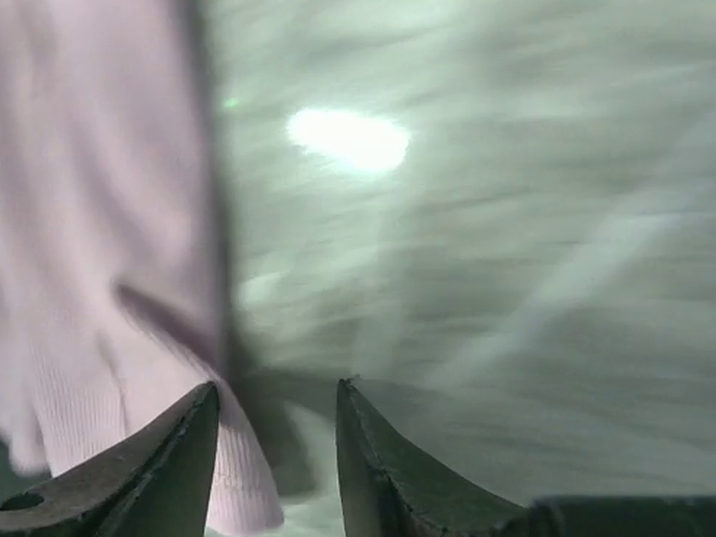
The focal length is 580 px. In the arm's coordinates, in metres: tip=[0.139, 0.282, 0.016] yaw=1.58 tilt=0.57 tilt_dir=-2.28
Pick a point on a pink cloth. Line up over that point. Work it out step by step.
Pink cloth: at (13, 162)
Going straight down, the gripper lands at: (290, 381)
Offset right in the image: about -0.091 m
Offset up in the image: about 0.050 m
Image right, in the arm's axes = (cos(yaw), sin(yaw)) = (cos(1.58), sin(1.58)) = (-0.009, 1.000)
Image up, in the arm's axes = (-sin(yaw), cos(yaw)) = (-1.000, -0.009)
Move = offset right * image right + offset up * image up = -0.091 * (-0.009, 1.000) + 0.050 * (-1.000, -0.009) = (-0.049, -0.091) m
Target = tip + move = (0.139, 0.282) + (-0.049, -0.091) = (0.090, 0.191) m
Length of the move = sqrt((-0.049)^2 + (-0.091)^2) = 0.103 m
Lined up to begin with (within 0.02 m)? 0.103 >= 0.02, so no
